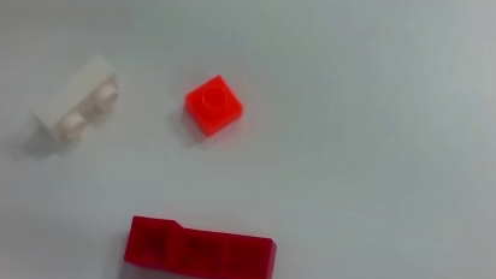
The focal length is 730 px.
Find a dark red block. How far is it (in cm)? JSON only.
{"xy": [200, 251], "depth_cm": 24.6}
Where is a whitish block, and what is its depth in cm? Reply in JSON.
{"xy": [76, 98], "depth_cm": 25.6}
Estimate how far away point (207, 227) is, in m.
0.258
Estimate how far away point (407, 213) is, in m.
0.259
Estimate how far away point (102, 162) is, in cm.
26.5
